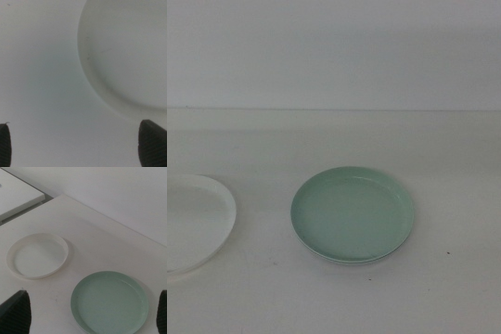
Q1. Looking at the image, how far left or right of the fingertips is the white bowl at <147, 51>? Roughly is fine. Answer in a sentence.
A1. The arm's lateral step to align the jaws with the white bowl at <147, 51> is 9 cm right.

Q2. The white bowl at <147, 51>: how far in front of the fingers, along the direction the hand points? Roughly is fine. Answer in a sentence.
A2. The along-axis distance from the fingertips to the white bowl at <147, 51> works out to 14 cm.

